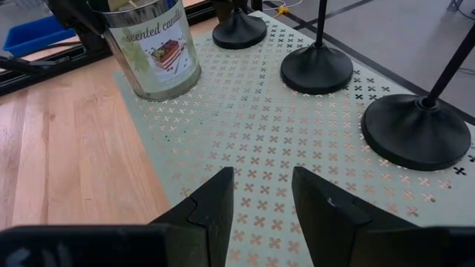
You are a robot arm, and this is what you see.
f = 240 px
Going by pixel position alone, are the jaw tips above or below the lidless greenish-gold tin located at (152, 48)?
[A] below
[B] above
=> A
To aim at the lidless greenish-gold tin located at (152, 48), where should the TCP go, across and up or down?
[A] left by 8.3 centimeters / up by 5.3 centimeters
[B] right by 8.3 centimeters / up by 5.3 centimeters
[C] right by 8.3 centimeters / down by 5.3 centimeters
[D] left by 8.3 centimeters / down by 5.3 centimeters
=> A
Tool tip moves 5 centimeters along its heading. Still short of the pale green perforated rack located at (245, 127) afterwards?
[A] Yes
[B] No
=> A
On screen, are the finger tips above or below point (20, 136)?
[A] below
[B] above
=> A
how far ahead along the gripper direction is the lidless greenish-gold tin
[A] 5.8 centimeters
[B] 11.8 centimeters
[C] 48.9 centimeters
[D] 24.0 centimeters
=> B
